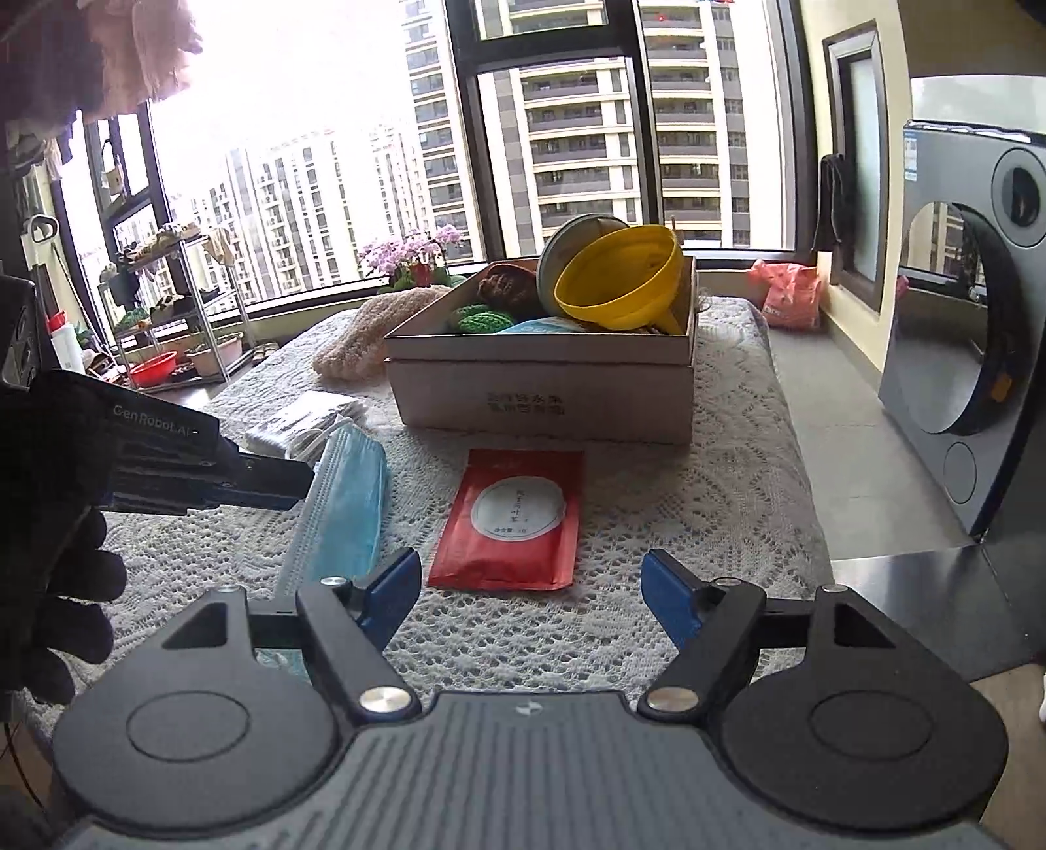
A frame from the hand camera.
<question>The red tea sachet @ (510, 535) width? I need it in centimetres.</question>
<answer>6.8</answer>
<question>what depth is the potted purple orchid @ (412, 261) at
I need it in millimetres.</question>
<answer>1687</answer>
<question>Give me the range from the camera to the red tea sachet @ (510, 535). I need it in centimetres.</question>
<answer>23.2</answer>
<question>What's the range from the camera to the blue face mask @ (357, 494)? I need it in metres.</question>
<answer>0.238</answer>
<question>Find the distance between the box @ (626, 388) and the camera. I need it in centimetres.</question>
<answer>26.7</answer>
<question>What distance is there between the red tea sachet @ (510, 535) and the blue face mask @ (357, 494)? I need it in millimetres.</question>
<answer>81</answer>
